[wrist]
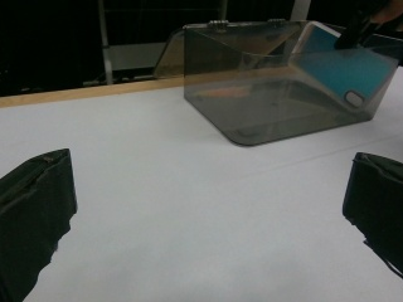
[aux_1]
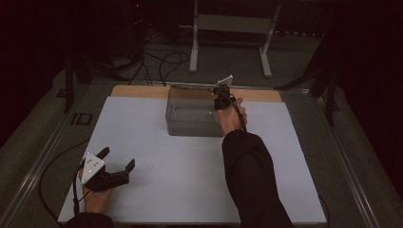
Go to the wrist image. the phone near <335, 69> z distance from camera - 30 centimeters
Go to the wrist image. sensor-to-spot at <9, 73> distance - 148 centimeters
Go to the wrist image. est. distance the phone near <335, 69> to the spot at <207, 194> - 19 centimeters
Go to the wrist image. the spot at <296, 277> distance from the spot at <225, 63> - 21 centimeters
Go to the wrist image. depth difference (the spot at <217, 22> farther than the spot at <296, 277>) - 21 centimeters
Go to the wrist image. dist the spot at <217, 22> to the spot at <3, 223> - 40 centimeters
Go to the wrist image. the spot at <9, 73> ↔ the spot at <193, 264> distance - 177 centimeters
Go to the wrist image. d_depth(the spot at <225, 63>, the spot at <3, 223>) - 23 centimeters
